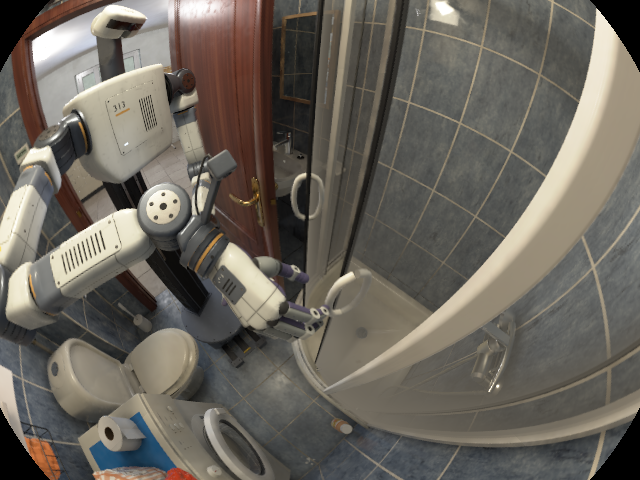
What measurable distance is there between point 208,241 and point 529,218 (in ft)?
0.889

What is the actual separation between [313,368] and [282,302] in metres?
1.009

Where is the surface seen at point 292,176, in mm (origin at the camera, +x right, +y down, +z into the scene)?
(-147, -340, 1127)

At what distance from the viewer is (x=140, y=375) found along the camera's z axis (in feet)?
2.210

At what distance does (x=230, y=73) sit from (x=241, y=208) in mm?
573

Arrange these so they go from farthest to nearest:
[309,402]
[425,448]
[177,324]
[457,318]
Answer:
[177,324] > [309,402] > [425,448] > [457,318]

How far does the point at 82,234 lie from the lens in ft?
0.452

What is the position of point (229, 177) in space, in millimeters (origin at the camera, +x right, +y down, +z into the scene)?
(-379, -262, 834)

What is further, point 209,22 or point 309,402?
point 309,402

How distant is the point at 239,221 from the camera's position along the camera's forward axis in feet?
3.346

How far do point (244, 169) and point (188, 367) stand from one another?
0.944 meters

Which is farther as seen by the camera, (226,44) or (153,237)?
(226,44)

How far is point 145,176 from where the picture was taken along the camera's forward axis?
104.79 inches

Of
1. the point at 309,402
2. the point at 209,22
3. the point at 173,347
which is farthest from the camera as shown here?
the point at 309,402

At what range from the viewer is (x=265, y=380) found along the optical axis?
3.787 ft

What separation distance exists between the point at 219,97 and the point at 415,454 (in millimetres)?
1253

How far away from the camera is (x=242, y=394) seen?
1068mm

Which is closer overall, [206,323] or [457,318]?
[457,318]

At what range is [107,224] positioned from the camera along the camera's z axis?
0.521 feet

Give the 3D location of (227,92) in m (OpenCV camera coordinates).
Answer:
(-0.293, -0.467, 0.537)

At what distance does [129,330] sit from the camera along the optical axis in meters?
1.056

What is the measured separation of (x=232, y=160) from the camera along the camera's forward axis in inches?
7.74

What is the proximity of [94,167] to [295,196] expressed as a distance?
1.813 feet
